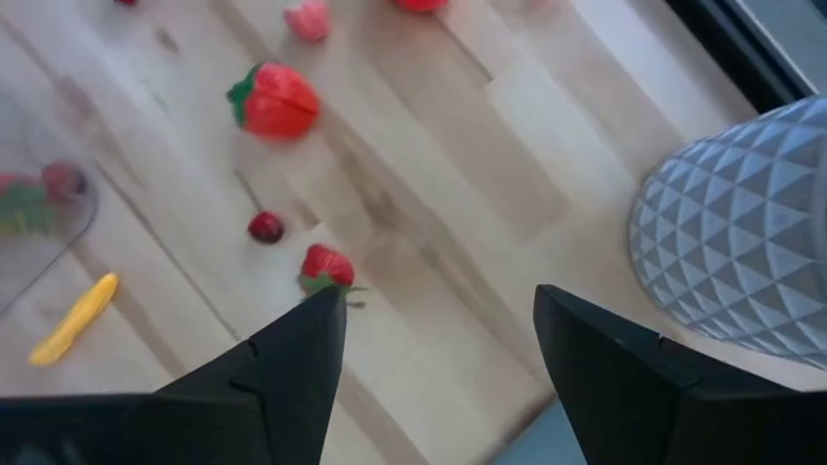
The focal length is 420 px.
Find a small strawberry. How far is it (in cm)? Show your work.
Location: (324, 266)
Endpoints: (299, 272), (350, 262)
Apparent size = √((350 − 299)² + (272 − 262)²) = 52 px
True size ≈ 2.9 cm
Depth = focal length × true size / apparent size = 420 × 2.9 / 52 = 23.4 cm
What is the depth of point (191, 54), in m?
0.269
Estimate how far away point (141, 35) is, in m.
0.268
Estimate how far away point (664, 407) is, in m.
0.062
